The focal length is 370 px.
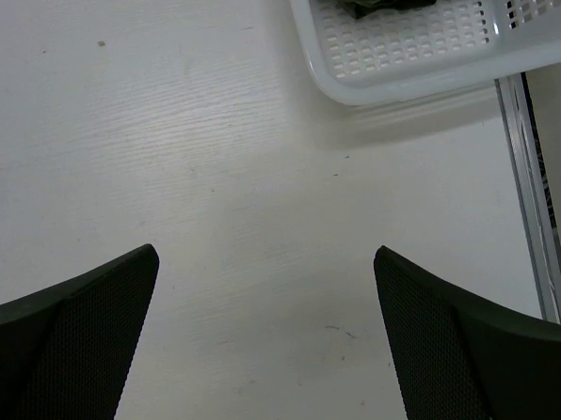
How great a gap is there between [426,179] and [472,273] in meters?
0.12

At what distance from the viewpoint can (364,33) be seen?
0.38m

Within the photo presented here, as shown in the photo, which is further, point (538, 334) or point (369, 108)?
point (369, 108)

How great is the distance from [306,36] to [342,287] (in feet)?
0.81

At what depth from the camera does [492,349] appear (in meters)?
0.07

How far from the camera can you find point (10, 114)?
14.10 inches

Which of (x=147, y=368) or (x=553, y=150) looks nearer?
(x=147, y=368)

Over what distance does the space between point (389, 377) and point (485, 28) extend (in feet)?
1.27

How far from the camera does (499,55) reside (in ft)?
0.97

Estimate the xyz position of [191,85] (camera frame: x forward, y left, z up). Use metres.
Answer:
(0.370, 0.089, 0.126)

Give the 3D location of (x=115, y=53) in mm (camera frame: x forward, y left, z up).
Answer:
(363, 164, 156)

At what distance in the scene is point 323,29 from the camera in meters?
0.37

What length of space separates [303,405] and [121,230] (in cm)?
26.7

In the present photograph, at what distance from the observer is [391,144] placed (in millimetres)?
387

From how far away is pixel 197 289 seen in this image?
380mm

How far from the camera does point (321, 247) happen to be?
38.7cm

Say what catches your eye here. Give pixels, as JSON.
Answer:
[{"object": "white mesh basket", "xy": [402, 79]}]
